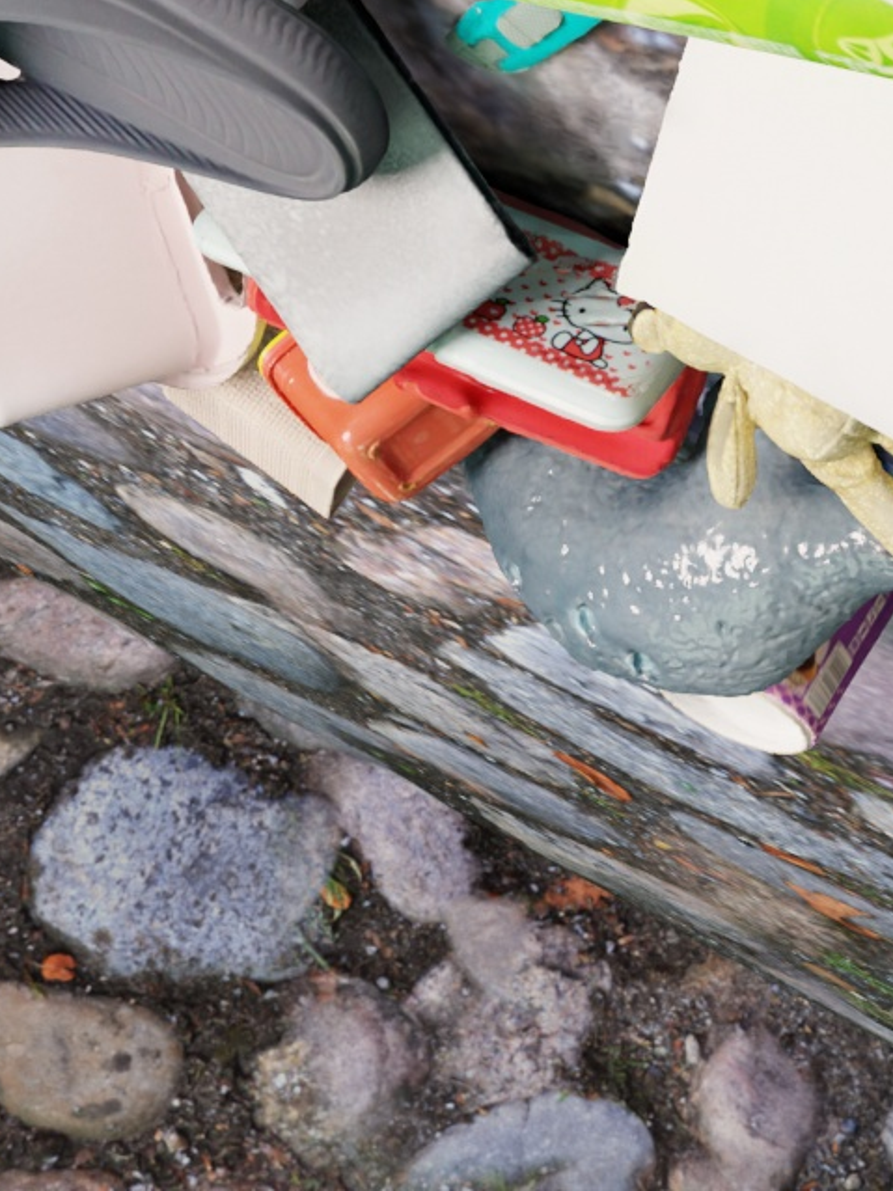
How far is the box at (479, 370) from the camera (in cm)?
66.6
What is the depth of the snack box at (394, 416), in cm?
76.6
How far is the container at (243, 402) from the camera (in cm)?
88.1
